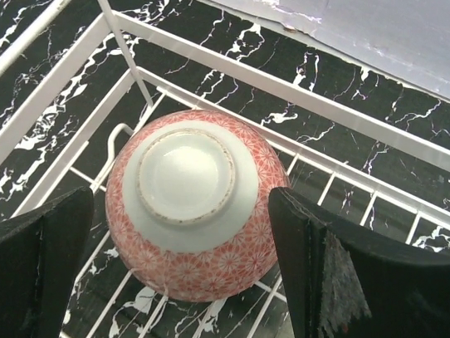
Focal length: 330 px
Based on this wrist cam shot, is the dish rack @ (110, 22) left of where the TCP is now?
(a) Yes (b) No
(a)
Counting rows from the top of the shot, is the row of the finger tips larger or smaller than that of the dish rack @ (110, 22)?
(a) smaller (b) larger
(b)
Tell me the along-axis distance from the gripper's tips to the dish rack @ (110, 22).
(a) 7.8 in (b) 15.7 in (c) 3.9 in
(c)
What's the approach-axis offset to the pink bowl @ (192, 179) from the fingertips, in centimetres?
0.6 cm
